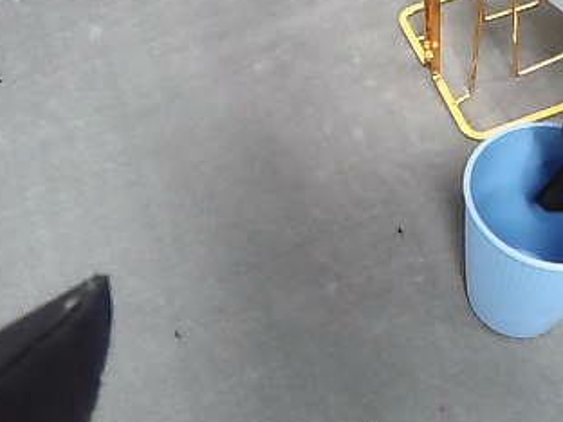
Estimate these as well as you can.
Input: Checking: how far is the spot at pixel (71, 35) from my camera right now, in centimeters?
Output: 64.8 cm
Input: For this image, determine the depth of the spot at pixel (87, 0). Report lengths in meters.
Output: 0.665 m
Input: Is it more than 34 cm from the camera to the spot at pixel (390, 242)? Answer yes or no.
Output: Yes
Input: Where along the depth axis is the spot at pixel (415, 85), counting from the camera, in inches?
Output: 22.4 in
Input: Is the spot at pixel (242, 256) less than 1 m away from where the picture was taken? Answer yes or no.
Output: Yes
